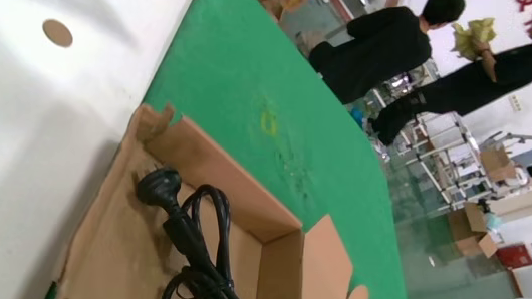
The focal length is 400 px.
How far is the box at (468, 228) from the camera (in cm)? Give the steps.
Real span ≈ 60.0 cm
Edge pixels: (461, 209), (479, 254)
Span in the image = √((479 − 461)² + (254 − 209)²) = 48 px
Distance = focal length × real span / span in the image = 400 × 60.0 / 48 = 500.0 cm
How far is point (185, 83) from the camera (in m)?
0.445
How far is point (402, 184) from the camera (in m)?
4.096
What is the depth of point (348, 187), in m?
0.709
